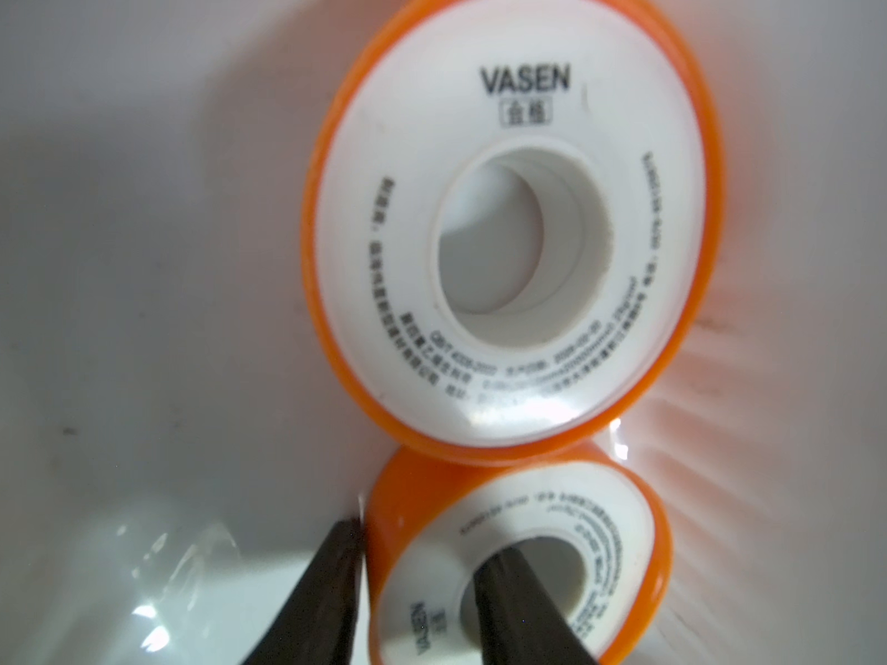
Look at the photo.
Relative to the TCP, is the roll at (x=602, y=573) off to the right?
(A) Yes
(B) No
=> (A) Yes
